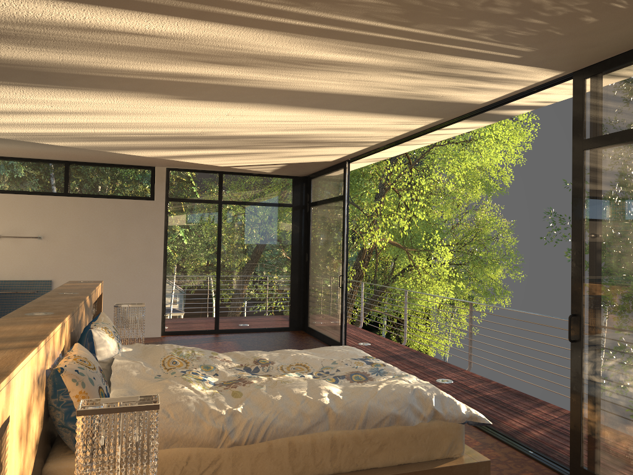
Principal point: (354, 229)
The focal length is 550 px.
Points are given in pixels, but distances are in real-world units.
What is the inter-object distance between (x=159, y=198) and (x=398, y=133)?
171 inches

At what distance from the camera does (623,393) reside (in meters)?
2.96

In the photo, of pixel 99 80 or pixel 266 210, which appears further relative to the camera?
pixel 266 210

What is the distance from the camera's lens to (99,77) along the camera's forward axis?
7.53 feet

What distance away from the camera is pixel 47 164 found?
297 inches

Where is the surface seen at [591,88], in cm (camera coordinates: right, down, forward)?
(140, -84, 323)

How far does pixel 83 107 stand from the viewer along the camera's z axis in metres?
2.76

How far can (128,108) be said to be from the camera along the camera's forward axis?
2.89 m

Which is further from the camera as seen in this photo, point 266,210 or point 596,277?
point 266,210

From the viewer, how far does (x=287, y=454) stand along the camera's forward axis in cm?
257

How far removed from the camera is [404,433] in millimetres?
2799

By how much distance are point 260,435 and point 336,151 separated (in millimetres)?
3935

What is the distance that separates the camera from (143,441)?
1763 millimetres

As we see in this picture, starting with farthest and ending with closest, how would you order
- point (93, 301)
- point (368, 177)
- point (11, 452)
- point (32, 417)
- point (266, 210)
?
point (368, 177) > point (266, 210) > point (93, 301) > point (32, 417) > point (11, 452)

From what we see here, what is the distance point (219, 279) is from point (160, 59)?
256 inches

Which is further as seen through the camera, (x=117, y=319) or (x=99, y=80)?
(x=117, y=319)

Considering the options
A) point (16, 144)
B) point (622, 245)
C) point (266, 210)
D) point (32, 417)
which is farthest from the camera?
point (266, 210)

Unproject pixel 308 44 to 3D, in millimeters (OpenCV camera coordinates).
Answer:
(-187, -744, 2204)

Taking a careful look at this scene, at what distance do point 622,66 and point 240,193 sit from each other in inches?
252

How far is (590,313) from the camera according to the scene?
10.5ft

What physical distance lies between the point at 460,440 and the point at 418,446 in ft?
0.84

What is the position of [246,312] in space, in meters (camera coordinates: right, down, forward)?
(-1.69, 1.29, 8.50)

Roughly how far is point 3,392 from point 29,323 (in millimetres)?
1225
